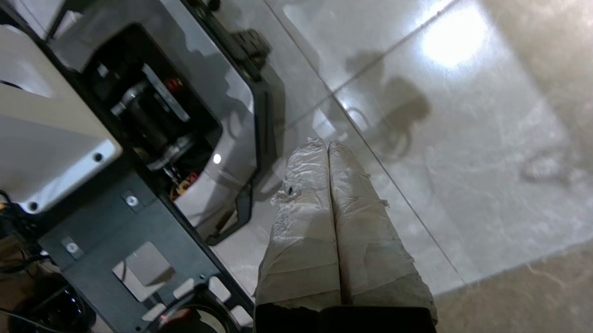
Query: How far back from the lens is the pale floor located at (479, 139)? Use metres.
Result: The pale floor located at (479, 139) sits about 0.698 m away.
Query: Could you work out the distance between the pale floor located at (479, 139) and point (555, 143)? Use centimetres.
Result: That's roughly 13.9 cm.
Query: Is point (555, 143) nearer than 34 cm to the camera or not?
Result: no
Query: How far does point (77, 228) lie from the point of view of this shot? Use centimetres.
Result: Close to 40.1 cm.
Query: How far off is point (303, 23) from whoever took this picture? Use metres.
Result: Depth: 0.743 m.
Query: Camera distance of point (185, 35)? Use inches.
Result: Somewhere near 22.5 in.
